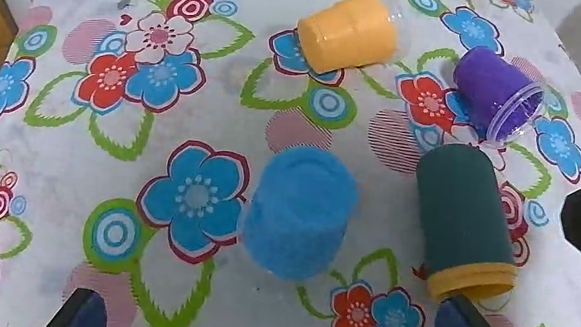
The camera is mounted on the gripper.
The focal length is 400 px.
Wiping the photo from its left edge toward its right edge, which gets reached sooner, the purple cup seen at (503, 98) or the orange cup seen at (352, 34)?
1) the orange cup
2) the purple cup

1) the orange cup

Copying the photo's arrangement of the blue cup seen at (297, 216) and the purple cup seen at (503, 98) onto a shelf, which side would the blue cup seen at (297, 216) occupy, right or left?
1) right
2) left

2) left

